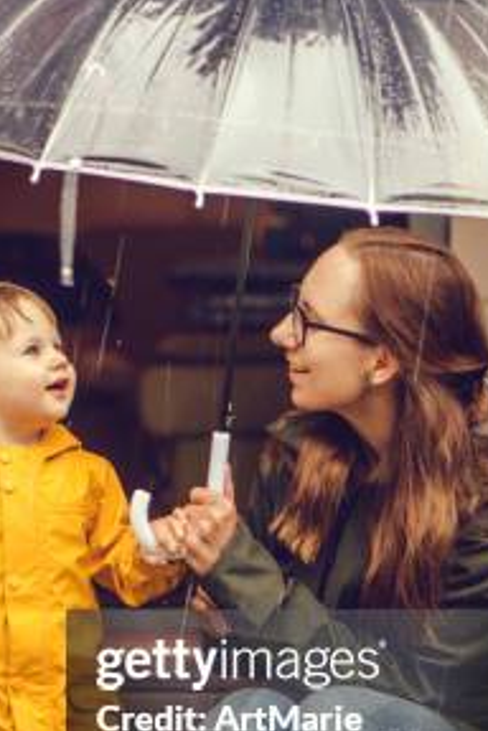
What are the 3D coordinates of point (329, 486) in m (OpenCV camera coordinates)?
(0.13, 0.18, 6.75)

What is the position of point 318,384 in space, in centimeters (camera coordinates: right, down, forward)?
(11, 3, 663)

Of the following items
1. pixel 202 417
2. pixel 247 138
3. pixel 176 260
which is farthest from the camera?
pixel 176 260

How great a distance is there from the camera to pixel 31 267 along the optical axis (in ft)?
45.3

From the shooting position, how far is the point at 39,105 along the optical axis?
20.7 ft

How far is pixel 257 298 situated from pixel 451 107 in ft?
23.3

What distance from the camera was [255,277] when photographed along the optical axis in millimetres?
13776

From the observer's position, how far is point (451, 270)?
6.68 metres

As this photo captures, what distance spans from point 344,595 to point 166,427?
6552mm

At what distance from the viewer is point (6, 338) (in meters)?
6.85

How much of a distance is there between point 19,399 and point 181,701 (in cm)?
133

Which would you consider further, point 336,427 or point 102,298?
point 102,298

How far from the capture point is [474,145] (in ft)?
20.0

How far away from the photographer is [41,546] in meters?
6.82

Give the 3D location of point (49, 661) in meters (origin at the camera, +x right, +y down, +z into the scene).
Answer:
(-0.29, 0.45, 6.72)

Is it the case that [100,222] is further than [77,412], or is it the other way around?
[100,222]

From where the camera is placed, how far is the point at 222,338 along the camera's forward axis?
13.6 m

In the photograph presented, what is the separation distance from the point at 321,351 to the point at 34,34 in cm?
63

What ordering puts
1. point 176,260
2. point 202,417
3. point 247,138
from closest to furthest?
point 247,138, point 202,417, point 176,260

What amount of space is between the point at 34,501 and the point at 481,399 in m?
0.72

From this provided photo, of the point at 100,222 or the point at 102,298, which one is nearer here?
the point at 102,298

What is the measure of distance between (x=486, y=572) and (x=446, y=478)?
0.17 m

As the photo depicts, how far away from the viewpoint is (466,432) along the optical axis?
260 inches
